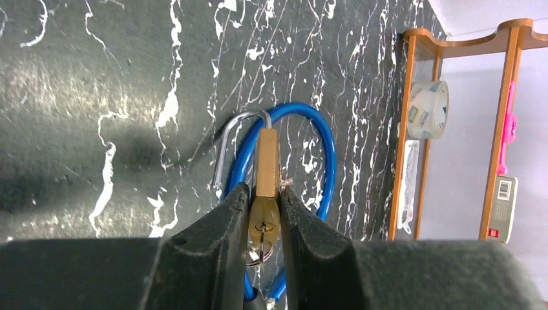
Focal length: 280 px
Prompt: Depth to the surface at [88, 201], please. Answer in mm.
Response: It's 176 millimeters away.

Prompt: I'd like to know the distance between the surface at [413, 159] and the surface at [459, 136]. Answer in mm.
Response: It's about 246 millimeters.

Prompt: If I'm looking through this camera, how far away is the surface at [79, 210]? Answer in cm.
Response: Roughly 17.2 centimeters.

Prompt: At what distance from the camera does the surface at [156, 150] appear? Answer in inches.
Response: 8.0 inches from the camera.

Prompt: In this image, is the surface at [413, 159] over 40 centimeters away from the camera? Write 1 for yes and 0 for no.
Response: 1

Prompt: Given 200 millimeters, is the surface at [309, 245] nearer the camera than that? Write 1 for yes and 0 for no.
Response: 1

